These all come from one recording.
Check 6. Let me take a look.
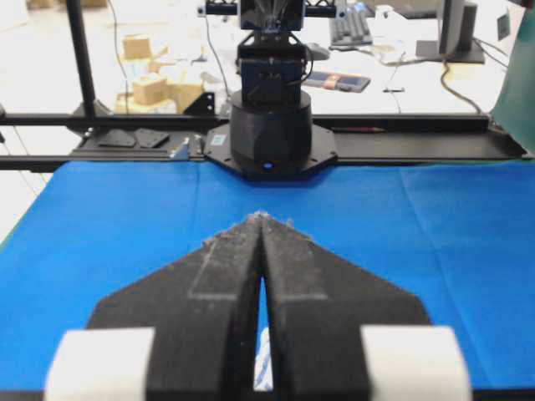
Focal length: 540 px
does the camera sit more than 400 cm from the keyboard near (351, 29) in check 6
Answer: nope
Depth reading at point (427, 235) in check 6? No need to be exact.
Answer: 65 cm
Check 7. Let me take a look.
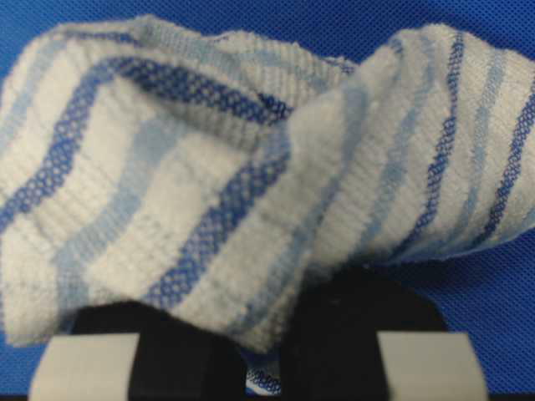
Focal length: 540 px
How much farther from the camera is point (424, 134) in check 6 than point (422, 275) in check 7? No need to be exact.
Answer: 72 cm
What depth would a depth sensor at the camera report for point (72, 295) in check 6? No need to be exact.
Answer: 54 cm
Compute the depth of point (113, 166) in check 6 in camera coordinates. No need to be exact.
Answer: 79 cm
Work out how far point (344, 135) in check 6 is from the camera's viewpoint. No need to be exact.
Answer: 88 cm
